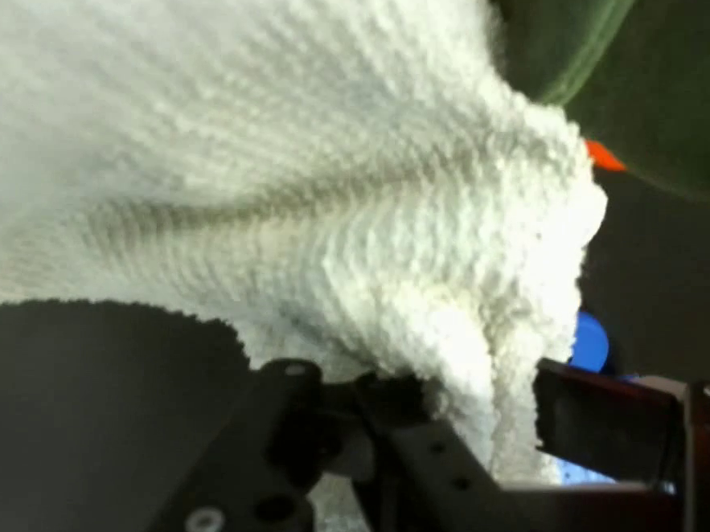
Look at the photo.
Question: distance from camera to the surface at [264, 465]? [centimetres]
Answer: Close to 9.4 cm.

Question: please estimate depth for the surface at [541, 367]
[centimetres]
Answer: The camera is 13.0 cm from the surface at [541, 367].

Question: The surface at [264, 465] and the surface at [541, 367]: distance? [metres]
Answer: Roughly 0.068 m in a straight line.

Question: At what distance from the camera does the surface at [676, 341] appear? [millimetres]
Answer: The depth is 249 mm.

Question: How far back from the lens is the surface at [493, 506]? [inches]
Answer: That's 3.1 in.

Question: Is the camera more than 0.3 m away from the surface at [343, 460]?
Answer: No

